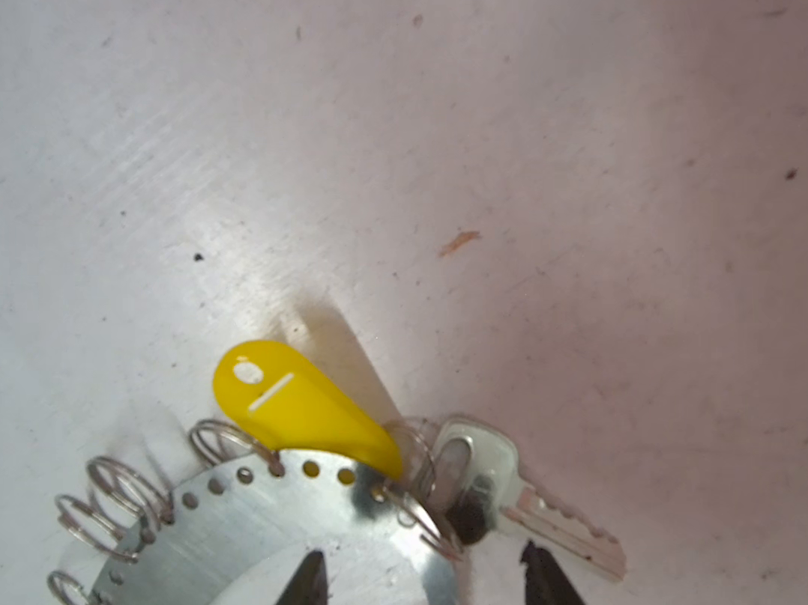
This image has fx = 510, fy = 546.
Prompt: How far in the gripper's pointing direction does the yellow-tagged key lie beyond the fingertips (cm)? Tell me briefly.
Response: 2.6 centimetres in the pointing direction.

Prompt: Check whether the end effector's approach axis comes within 2 centimetres of the yellow-tagged key. Write 1 for yes and 0 for no.
Response: 0

